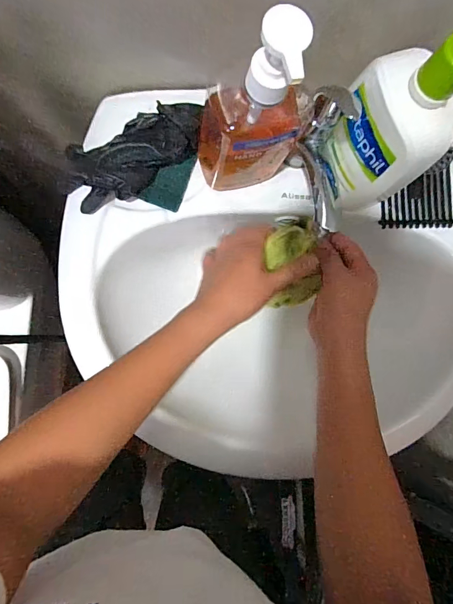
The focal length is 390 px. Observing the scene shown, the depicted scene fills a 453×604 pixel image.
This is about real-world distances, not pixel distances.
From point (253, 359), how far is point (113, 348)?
177 mm

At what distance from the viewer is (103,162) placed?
0.376 meters

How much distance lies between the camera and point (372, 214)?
0.438 m

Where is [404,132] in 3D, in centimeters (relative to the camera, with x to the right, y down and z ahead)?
(13.6, -13.0, 29.6)

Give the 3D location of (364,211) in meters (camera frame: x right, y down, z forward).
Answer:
(0.157, -0.103, 0.442)

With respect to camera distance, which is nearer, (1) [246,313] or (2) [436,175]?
(1) [246,313]

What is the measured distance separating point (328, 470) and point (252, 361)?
171 mm

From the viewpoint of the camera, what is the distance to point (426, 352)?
0.459 m

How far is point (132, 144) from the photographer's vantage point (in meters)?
0.378

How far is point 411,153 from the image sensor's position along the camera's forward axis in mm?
304

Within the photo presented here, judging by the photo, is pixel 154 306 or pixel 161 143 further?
pixel 154 306

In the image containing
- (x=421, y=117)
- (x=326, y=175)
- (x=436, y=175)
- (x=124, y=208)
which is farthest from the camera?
(x=436, y=175)

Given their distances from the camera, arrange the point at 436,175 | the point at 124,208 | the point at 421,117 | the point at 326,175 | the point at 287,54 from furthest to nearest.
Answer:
1. the point at 436,175
2. the point at 124,208
3. the point at 326,175
4. the point at 421,117
5. the point at 287,54

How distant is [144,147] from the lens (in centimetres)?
37.9

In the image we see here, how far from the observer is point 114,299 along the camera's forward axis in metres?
0.405

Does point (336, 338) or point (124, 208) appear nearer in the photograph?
point (336, 338)

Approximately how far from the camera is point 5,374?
2.344 ft

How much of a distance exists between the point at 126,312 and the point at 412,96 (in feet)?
1.055

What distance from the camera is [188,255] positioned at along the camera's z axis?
0.489m

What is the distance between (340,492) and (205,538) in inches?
4.84

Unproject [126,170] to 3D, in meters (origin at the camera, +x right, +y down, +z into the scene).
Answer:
(-0.098, -0.129, 0.380)

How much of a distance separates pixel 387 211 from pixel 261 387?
250 mm

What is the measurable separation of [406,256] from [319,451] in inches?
10.50
